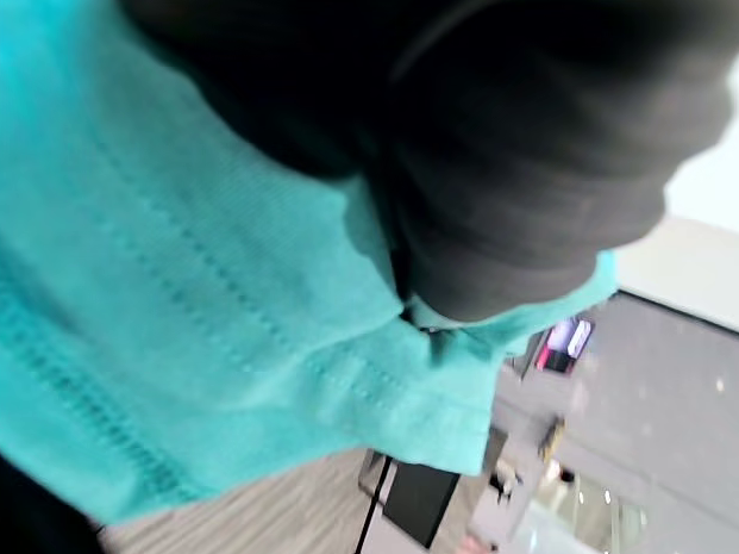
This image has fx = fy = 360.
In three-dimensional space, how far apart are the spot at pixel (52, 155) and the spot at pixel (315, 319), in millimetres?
Approximately 58 mm.
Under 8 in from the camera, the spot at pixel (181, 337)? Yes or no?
Yes.
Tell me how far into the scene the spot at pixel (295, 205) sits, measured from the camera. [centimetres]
Approximately 7.2 cm.
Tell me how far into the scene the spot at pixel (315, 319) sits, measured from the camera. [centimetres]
Approximately 8.0 cm.
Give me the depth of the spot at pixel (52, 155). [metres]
Approximately 0.070 m.
